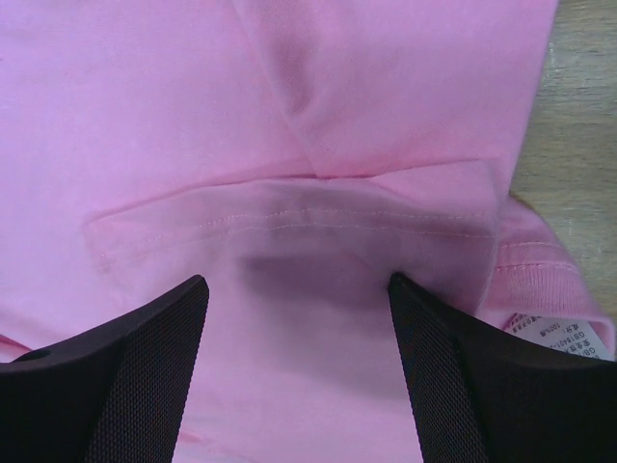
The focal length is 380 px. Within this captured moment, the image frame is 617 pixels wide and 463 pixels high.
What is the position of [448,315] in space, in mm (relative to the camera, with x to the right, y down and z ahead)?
(36, 22, 99)

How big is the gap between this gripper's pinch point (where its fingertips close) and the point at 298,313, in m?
0.021

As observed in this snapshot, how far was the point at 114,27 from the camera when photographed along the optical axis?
14.9 centimetres

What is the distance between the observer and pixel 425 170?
0.131 metres

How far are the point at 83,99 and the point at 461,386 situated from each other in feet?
0.592

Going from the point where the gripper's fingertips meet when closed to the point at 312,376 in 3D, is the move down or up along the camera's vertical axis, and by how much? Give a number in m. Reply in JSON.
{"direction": "down", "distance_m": 0.046}

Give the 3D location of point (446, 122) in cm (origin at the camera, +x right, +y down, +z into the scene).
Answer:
(4.5, -3.6, 12.4)

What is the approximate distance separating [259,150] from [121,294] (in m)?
0.110

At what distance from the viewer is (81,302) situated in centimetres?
20.5

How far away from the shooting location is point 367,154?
0.444ft

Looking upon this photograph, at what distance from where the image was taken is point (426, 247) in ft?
0.454

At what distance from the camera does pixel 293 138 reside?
0.142 meters

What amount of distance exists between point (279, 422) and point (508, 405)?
15.5 centimetres

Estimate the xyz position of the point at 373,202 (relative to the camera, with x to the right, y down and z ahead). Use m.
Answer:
(0.023, -0.012, 0.139)

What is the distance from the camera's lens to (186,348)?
0.126 metres

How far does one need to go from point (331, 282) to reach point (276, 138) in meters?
0.061

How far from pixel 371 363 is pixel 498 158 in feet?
0.313

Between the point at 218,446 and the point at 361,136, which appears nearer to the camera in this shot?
the point at 361,136

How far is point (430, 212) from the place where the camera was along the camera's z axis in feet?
0.439

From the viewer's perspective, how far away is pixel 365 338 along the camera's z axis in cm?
15.9

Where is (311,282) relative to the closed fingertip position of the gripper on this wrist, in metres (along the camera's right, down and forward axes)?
(0.006, 0.000, 0.007)

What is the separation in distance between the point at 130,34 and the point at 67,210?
0.303 ft

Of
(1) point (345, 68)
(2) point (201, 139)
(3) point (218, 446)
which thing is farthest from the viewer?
(3) point (218, 446)

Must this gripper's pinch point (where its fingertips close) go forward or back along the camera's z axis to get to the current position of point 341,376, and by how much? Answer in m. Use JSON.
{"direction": "forward", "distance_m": 0.020}

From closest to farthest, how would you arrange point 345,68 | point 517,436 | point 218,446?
point 517,436 < point 345,68 < point 218,446

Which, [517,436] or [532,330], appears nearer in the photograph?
[517,436]

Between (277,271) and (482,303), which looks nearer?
(482,303)
